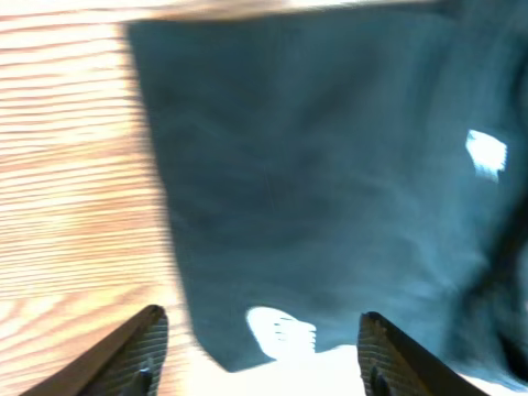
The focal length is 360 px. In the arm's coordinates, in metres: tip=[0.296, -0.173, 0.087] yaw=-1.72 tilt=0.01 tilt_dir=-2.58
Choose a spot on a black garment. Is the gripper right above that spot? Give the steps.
Black garment: at (343, 219)
Where the gripper would land: (262, 180)
Offset right in the image ≈ 0.043 m
Offset up in the image ≈ -0.023 m
Image right, in the arm's axes = (cos(yaw), sin(yaw)) = (cos(-1.72), sin(-1.72)) = (-0.149, -0.989)
Image up, in the arm's axes = (-sin(yaw), cos(yaw)) = (0.989, -0.149)
Move = offset right × image right + offset up × image up = 0.043 × (-0.149, -0.989) + (-0.023) × (0.989, -0.149) = (-0.029, -0.039) m
Target = tip + move = (0.296, -0.173) + (-0.029, -0.039) = (0.267, -0.212) m
Length of the move = √((-0.029)² + (-0.039)²) = 0.049 m
Lined up (within 0.02 m)? 0.049 ≥ 0.02, so no
